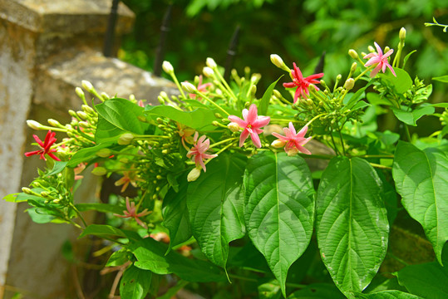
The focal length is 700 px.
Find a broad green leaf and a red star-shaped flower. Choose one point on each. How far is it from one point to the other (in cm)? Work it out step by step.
Broad green leaf: at (218, 207), depth ≈ 58.4 cm
Red star-shaped flower: at (302, 83), depth ≈ 60.5 cm
Offset across the image ≈ 12.8 cm
Depth offset = 60.5 - 58.4 = 2.1 cm
Distance = √(offset across the image² + depth offset²) = √(12.8² + 2.1²) = 13.0 cm
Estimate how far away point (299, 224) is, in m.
0.561
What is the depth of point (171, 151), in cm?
60.5
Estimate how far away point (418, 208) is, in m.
0.559
